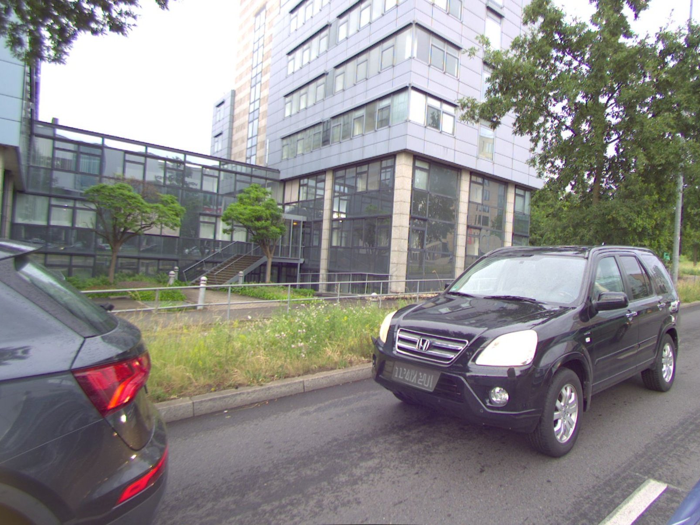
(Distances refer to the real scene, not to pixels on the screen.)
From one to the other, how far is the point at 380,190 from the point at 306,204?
887 centimetres

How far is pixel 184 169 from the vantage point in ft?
103

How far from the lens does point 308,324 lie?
679 cm

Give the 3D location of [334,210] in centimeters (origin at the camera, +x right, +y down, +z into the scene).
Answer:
(-107, -344, 2976)

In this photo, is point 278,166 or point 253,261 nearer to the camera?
point 253,261

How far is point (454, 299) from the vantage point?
421 centimetres

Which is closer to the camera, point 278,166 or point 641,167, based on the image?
point 641,167

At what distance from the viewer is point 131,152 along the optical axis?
29545mm

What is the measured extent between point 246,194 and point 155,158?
802 centimetres

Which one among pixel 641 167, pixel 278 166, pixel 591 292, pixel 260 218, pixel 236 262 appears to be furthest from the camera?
pixel 278 166

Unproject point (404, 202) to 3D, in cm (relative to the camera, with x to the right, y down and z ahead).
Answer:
(307, -322, 2399)

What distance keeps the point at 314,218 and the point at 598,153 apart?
864 inches

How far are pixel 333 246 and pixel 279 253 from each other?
772cm

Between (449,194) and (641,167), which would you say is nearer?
(641,167)

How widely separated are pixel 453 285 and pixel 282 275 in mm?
31984

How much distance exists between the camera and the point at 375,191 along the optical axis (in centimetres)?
2616

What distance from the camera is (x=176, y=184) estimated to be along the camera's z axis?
3679 centimetres

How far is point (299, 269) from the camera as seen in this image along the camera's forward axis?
32.5 meters

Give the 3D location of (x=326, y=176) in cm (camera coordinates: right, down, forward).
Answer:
(-166, -583, 3046)

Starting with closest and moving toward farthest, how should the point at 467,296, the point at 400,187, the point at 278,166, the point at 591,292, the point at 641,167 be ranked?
1. the point at 591,292
2. the point at 467,296
3. the point at 641,167
4. the point at 400,187
5. the point at 278,166

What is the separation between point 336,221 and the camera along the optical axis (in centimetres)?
3006

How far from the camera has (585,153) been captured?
1174 centimetres

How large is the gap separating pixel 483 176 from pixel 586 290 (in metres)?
26.0
